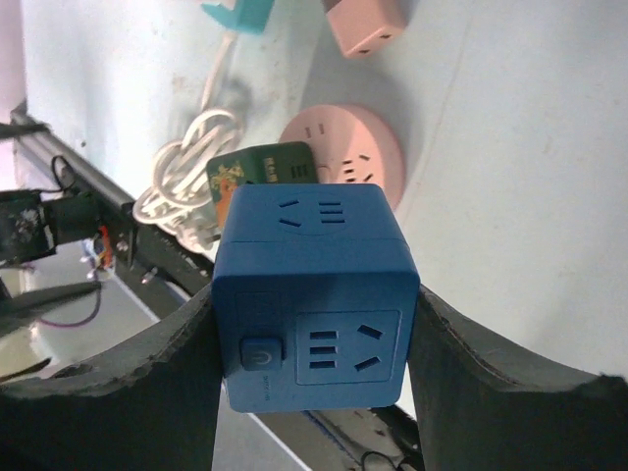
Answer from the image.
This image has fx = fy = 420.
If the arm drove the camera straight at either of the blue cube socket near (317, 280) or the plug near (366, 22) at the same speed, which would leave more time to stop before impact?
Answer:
the plug
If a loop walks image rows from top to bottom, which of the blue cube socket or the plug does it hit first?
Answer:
the plug
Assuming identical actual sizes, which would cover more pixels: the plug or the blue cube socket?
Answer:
the blue cube socket
